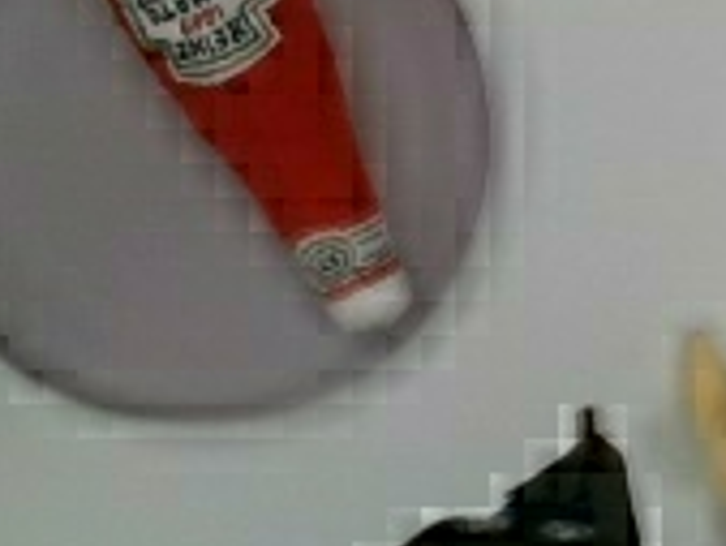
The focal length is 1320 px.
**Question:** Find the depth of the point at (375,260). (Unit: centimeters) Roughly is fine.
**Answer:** Somewhere near 55 cm.

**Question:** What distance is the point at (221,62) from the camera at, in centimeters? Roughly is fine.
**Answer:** Maybe 54 cm.

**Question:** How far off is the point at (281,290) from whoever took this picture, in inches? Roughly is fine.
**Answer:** It's roughly 22 in from the lens.

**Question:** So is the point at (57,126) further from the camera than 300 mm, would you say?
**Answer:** Yes

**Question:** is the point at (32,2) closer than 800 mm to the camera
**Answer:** Yes

